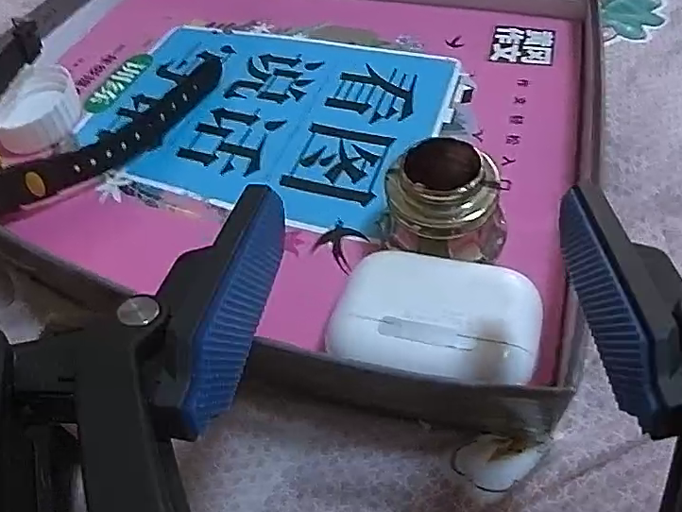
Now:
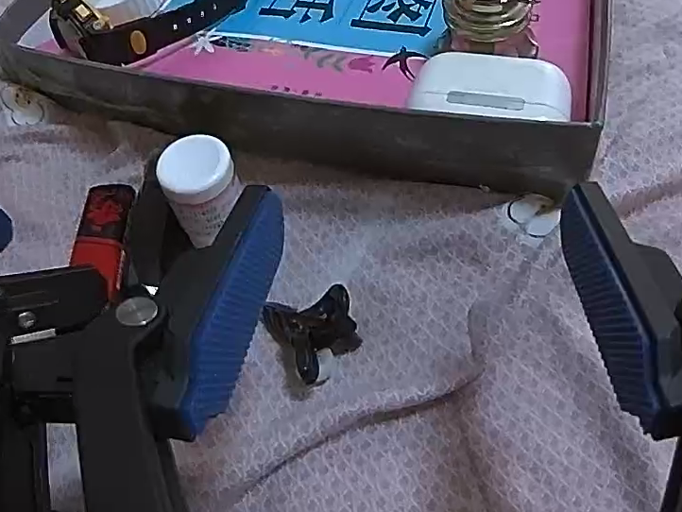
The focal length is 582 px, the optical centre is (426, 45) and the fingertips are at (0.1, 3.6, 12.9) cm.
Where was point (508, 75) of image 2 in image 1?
[462, 294]
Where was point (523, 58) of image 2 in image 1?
[485, 263]
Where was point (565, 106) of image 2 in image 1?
[532, 343]
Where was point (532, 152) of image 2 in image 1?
[483, 407]
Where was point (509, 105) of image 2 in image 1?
[458, 343]
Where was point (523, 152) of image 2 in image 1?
[473, 405]
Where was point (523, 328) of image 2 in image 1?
out of view
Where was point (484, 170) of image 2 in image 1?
[422, 412]
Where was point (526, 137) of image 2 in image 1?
[474, 396]
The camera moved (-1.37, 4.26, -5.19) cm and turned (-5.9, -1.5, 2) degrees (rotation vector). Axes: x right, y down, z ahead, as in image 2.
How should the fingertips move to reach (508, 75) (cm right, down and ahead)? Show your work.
Same point in image 1: (462, 294)
Lens distortion: too large to triangulate
Depth by eye ≈ 21.0 cm
Right of the camera = (x - centre x) * depth / focal length = (508 - 426) * 21.0 / 582 = 3.0 cm
Down from the camera = (y - centre y) * depth / focal length = (75 - 45) * 21.0 / 582 = 1.1 cm
From the fingertips = (right, down, depth) - fingertips = (3.0, 1.1, 21.0) - (0.1, 3.6, 12.9) = (2.9, -2.5, 8.1) cm
Between the fingers? no
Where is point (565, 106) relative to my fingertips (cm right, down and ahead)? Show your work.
Same point in image 1: (532, 343)
Lens distortion: too large to triangulate
Depth by eye ≈ 20.0 cm
Right of the camera = (x - centre x) * depth / focal length = (565 - 426) * 20.0 / 582 = 4.8 cm
Down from the camera = (y - centre y) * depth / focal length = (106 - 45) * 20.0 / 582 = 2.1 cm
From the fingertips = (right, down, depth) - fingertips = (4.8, 2.1, 20.0) - (0.1, 3.6, 12.9) = (4.7, -1.5, 7.1) cm
Between the fingers? no
